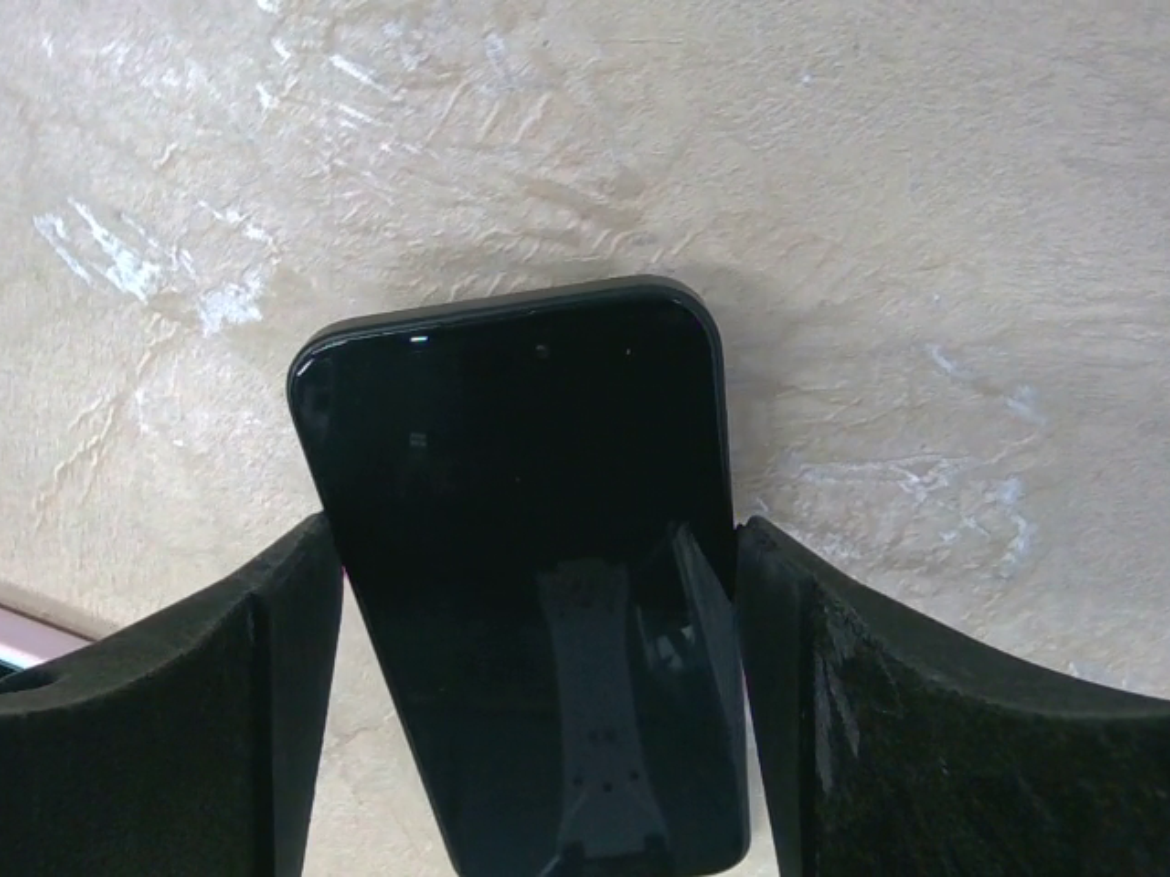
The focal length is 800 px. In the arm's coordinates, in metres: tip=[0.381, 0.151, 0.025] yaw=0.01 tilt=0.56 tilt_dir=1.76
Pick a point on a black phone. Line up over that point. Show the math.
Black phone: at (540, 550)
Spot straight below the gripper: (541, 532)
Gap right in the picture: about 0.001 m
Gap up in the picture: about 0.001 m
Picture right, in the arm's axes = (cos(yaw), sin(yaw)) = (cos(0.01), sin(0.01)) = (1.000, 0.010)
Picture up, in the arm's axes = (-sin(yaw), cos(yaw)) = (-0.010, 1.000)
Move = gap right * picture right + gap up * picture up = 0.001 * (1.000, 0.010) + 0.001 * (-0.010, 1.000) = (0.001, 0.001) m
New position = tip + move = (0.381, 0.151) + (0.001, 0.001) = (0.382, 0.152) m
Length of the move = sqrt(0.001^2 + 0.001^2) = 0.001 m
Already lined up (within 0.02 m)? 0.001 < 0.02, so yes
